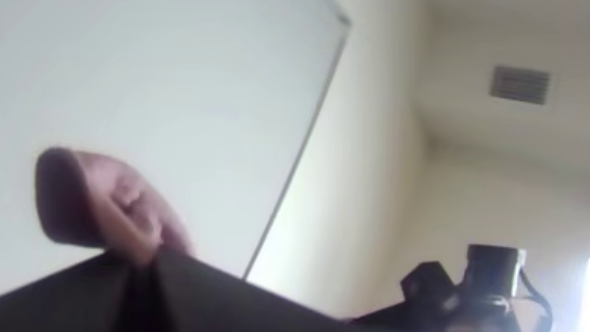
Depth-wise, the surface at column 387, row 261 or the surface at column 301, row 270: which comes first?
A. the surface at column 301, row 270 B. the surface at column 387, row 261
A. the surface at column 301, row 270
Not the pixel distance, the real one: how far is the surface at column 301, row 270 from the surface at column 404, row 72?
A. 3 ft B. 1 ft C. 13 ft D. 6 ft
A. 3 ft
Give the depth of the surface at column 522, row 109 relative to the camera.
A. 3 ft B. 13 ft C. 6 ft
C. 6 ft
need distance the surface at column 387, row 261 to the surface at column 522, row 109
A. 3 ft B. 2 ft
A. 3 ft
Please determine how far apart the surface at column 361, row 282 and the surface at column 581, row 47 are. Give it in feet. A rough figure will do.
4 ft
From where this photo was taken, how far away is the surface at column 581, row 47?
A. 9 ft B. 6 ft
B. 6 ft
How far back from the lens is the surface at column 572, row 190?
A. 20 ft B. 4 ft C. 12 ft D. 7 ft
D. 7 ft
